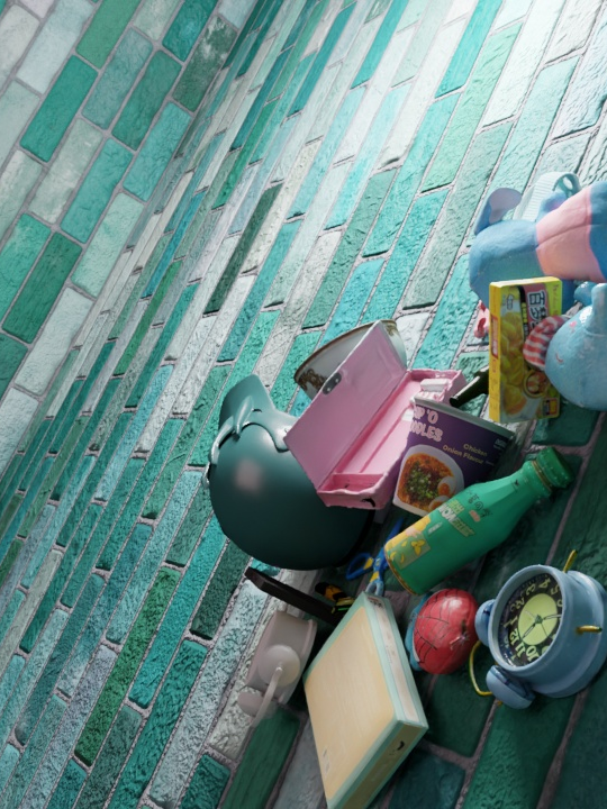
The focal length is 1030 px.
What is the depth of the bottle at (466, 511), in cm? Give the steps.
Opposite edges: (393, 576), (564, 461)
Actual size ≈ 21.5 cm
Size in pixels = √((564 - 393)² + (576 - 461)²) = 206 px
Distance from the camera = focal length × actual size / size in pixels = 1030 × 21.5 / 206 = 107.5 cm
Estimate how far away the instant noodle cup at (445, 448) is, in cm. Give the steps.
Opposite edges: (463, 410), (422, 517)
Actual size ≈ 12.7 cm
Size in pixels = √((463 - 422)² + (517 - 410)²) = 115 px
Distance from the camera = focal length × actual size / size in pixels = 1030 × 12.7 / 115 = 113.7 cm
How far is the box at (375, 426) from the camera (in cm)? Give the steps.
Opposite edges: (399, 334), (308, 477)
Actual size ≈ 20.3 cm
Size in pixels = √((399 - 308)² + (477 - 334)²) = 169 px
Distance from the camera = focal length × actual size / size in pixels = 1030 × 20.3 / 169 = 123.7 cm
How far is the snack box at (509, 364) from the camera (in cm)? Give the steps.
Opposite edges: (525, 278), (524, 421)
Actual size ≈ 15.3 cm
Size in pixels = √((525 - 524)² + (421 - 278)²) = 143 px
Distance from the camera = focal length × actual size / size in pixels = 1030 × 15.3 / 143 = 110.2 cm
